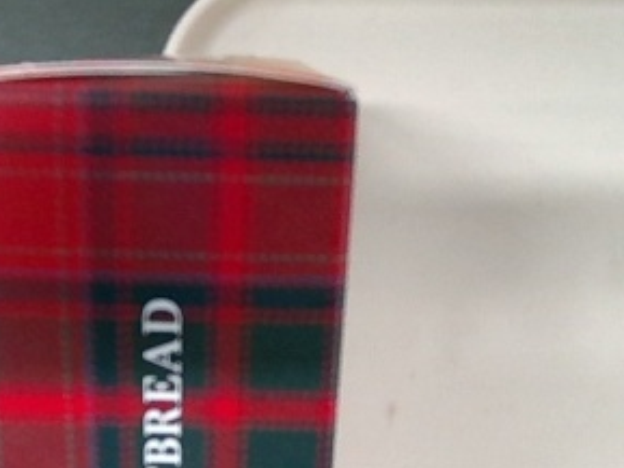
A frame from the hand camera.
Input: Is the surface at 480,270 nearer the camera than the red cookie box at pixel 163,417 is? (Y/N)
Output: N.
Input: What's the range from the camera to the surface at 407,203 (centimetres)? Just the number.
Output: 25.1
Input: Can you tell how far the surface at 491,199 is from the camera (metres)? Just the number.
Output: 0.254
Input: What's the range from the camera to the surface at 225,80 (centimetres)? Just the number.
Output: 8.2
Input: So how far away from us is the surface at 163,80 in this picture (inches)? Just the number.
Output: 3.2
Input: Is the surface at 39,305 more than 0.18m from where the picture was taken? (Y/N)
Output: N.
